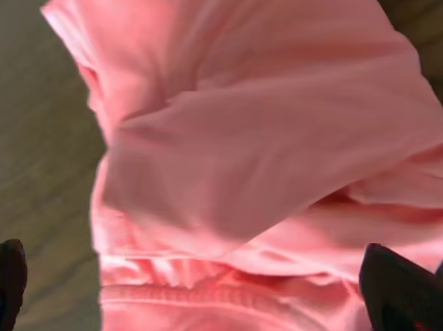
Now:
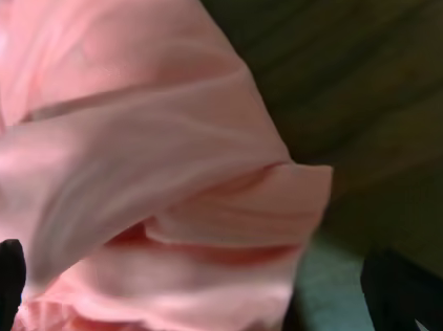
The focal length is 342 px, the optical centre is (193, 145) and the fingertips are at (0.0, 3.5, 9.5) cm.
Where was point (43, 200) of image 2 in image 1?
[242, 163]
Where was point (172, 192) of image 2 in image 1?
[384, 158]
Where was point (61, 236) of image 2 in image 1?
[271, 195]
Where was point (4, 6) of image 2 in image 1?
out of view
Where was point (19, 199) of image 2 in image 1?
[214, 161]
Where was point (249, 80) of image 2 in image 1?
[416, 58]
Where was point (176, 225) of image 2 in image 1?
[380, 187]
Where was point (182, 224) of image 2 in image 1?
[385, 186]
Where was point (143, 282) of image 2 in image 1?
[333, 238]
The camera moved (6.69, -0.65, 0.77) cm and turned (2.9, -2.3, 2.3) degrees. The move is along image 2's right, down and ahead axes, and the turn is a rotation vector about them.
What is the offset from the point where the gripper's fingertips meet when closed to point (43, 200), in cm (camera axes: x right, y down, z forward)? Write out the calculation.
In image 1: (242, 163)
Lens distortion: small
With the camera's turn undone = (242, 163) rotated by (-2.9, 2.3, -2.3) degrees = (257, 178)
Parallax in x = 257 - 43 = 214 px
Pixels from centre = 257 - 193 = 64 px
Depth = (focal length * move right - pixels from centre * move ahead) / parallax = (342 * 6.69 - 64 * 0.77) / 214 = (2287.98 - 49.28) / 214 = 2238.7 / 214 = 10.5 cm
Right of the camera = (x - centre x) * depth / focal length = (43 - 193) * 10.5 / 342 = -4.6 cm
Down from the camera = (y - centre y) * depth / focal length = (200 - 145) * 10.5 / 342 = 1.7 cm
Offset = (right, down, depth) - fingertips = (-4.6, 1.7, 10.5) - (0.0, 3.5, 9.5) = (-4.6, -1.8, 1.0) cm
Would the fingertips close on that exact spot? no
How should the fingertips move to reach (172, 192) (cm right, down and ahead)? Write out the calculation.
In image 1: (384, 158)
Lens distortion: small
With the camera's turn undone = (384, 158) rotated by (-2.9, 2.3, -2.3) degrees = (404, 168)
Parallax in x = 404 - 172 = 232 px
Pixels from centre = 404 - 193 = 211 px
Depth = (focal length * move right - pixels from centre * move ahead) / parallax = (342 * 6.69 - 211 * 0.77) / 232 = (2287.98 - 162.47) / 232 = 2125.51 / 232 = 9.2 cm
Right of the camera = (x - centre x) * depth / focal length = (172 - 193) * 9.2 / 342 = -0.6 cm
Down from the camera = (y - centre y) * depth / focal length = (192 - 145) * 9.2 / 342 = 1.3 cm
Offset = (right, down, depth) - fingertips = (-0.6, 1.3, 9.2) - (0.0, 3.5, 9.5) = (-0.6, -2.2, -0.3) cm
Would the fingertips close on that exact spot? no
